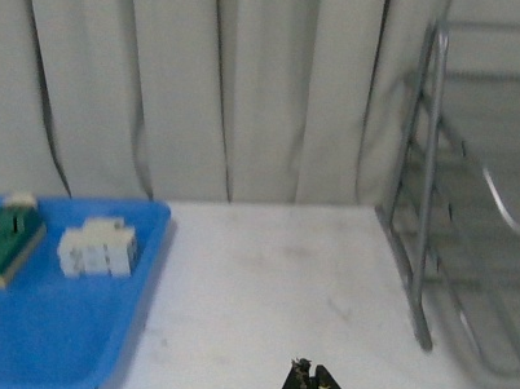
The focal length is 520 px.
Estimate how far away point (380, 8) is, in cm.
56.4
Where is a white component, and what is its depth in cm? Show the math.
Position in the image: (98, 250)
Opposite edges: (58, 248), (136, 246)
Size in the image = √((136 - 58)² + (248 - 246)²) = 78 px
Physical size ≈ 8.4 cm
Depth = focal length · physical size / size in the image = 520 · 8.4 / 78 = 56.0 cm
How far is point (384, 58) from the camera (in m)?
0.600
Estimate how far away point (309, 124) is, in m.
0.648
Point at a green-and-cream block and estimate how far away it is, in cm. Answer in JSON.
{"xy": [3, 246], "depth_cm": 58.0}
